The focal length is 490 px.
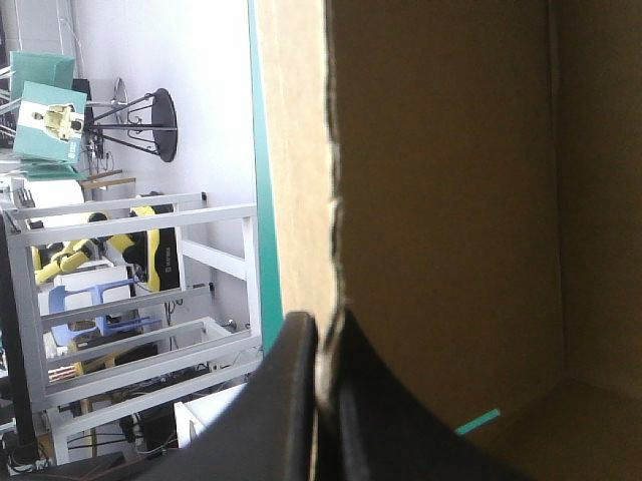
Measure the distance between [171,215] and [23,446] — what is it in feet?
3.078

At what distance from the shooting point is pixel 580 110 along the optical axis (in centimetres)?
20.9

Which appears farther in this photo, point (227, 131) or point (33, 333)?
point (227, 131)

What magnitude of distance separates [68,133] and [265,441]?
3498 millimetres

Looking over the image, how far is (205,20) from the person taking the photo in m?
2.784

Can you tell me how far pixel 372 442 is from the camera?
0.066 meters

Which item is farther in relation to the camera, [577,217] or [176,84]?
[176,84]

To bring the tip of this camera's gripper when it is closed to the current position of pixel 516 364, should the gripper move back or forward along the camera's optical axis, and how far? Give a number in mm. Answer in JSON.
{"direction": "forward", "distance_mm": 90}

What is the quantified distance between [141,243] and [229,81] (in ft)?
5.090

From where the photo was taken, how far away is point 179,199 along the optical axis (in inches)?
121.59

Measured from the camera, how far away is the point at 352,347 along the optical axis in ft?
0.315

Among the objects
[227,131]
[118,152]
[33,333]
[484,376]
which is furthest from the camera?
[118,152]

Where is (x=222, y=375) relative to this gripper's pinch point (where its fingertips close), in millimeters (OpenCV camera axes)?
(-425, 682, 2106)

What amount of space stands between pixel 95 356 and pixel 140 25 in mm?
2345

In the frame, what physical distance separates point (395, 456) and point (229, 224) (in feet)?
8.673

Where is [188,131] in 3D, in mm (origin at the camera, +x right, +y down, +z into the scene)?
(-825, -541, 3185)

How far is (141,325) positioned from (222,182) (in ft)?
4.681

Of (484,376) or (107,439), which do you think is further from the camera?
(107,439)

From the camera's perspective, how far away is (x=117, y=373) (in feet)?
6.490

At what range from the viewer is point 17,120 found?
3023 mm

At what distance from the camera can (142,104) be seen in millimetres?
3801

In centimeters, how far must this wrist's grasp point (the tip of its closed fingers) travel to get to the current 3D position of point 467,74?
11.4

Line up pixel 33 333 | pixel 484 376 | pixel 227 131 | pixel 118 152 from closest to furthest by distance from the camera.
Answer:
1. pixel 484 376
2. pixel 33 333
3. pixel 227 131
4. pixel 118 152

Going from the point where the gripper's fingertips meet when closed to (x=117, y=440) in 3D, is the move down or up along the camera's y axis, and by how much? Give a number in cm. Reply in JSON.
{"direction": "down", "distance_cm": 94.9}

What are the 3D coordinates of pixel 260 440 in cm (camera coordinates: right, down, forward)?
(-0.8, 3.0, 6.7)

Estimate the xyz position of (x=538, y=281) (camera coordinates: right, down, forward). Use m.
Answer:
(0.096, 0.028, 0.217)

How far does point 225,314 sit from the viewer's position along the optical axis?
9.663 feet
